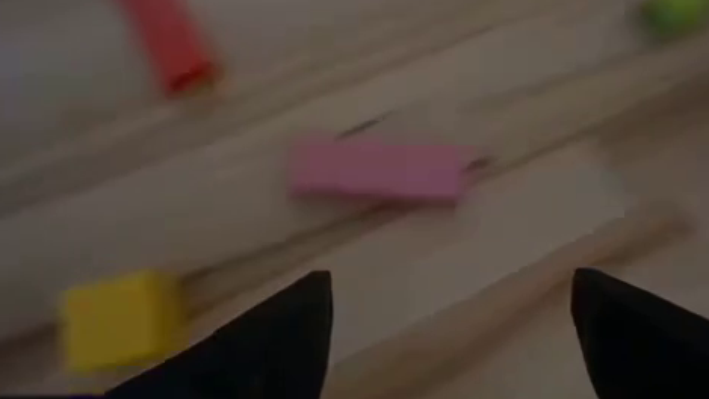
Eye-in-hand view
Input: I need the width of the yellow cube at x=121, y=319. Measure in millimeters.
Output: 32 mm.
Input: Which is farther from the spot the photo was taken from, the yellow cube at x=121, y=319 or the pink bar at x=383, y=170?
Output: The pink bar.
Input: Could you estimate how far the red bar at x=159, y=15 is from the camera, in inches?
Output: 8.8 in.
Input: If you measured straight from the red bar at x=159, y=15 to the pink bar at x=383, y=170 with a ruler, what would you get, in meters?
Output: 0.126 m.
